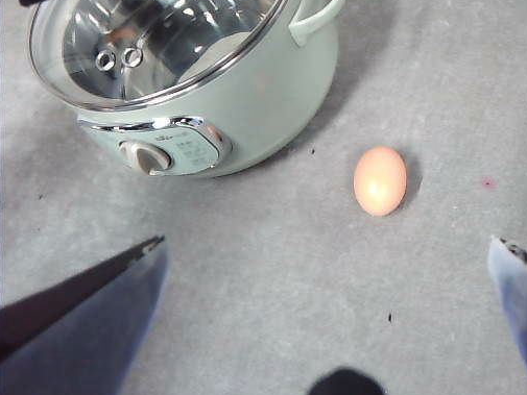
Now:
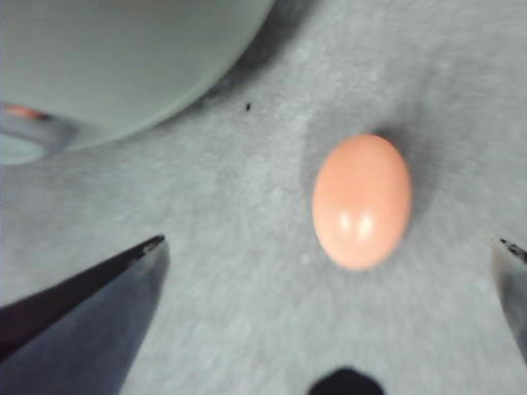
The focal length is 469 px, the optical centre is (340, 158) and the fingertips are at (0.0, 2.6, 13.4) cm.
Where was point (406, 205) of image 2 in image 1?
[404, 182]
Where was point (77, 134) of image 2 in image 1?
[232, 151]
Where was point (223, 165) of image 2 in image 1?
[300, 183]
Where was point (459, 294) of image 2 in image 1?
[440, 230]
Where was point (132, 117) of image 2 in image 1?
[258, 145]
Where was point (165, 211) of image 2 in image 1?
[267, 212]
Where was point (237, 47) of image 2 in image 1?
[309, 115]
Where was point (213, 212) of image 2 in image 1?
[295, 208]
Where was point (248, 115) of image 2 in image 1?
[313, 155]
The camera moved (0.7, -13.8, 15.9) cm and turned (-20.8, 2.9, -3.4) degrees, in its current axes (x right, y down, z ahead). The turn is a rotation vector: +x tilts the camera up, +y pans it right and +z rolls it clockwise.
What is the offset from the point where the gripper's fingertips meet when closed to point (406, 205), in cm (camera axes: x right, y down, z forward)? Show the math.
Match in image 1: (404, 182)
Lens distortion: small
Corrected for the turn = (404, 182) rotated by (20.8, -2.9, 3.4) degrees = (386, 11)
Shift in y = 11 - 205 = -194 px
Pixels from centre = 11 - 158 = -147 px
Depth = (focal length * move down - pixels from centre * move ahead) / shift = (469 * (-13.8) - (-147) * 15.9) / (-194) = (-6472.2 - (-2337.3)) / (-194) = -4134.9 / (-194) = 21.3 cm
Right of the camera = (x - centre x) * depth / focal length = (406 - 340) * 21.3 / 469 = 3.0 cm
Down from the camera = (y - centre y) * depth / focal length = (205 - 158) * 21.3 / 469 = 2.1 cm
Offset = (right, down, depth) - fingertips = (3.0, 2.1, 21.3) - (0.0, 2.6, 13.4) = (3.0, -0.5, 7.9) cm
Between the fingers? no
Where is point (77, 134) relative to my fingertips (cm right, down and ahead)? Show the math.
Match in image 1: (232, 151)
Lens distortion: small
Corrected for the turn = (232, 151) rotated by (20.8, -2.9, 3.4) degrees = (203, -38)
Shift in y = -38 - 134 = -172 px
Pixels from centre = -38 - 158 = -196 px
Depth = (focal length * move down - pixels from centre * move ahead) / shift = (469 * (-13.8) - (-196) * 15.9) / (-172) = (-6472.2 - (-3116.4)) / (-172) = -3355.8 / (-172) = 19.5 cm
Right of the camera = (x - centre x) * depth / focal length = (77 - 340) * 19.5 / 469 = -10.9 cm
Down from the camera = (y - centre y) * depth / focal length = (134 - 158) * 19.5 / 469 = -1.0 cm
Offset = (right, down, depth) - fingertips = (-10.9, -1.0, 19.5) - (0.0, 2.6, 13.4) = (-10.9, -3.6, 6.1) cm
Between the fingers? no
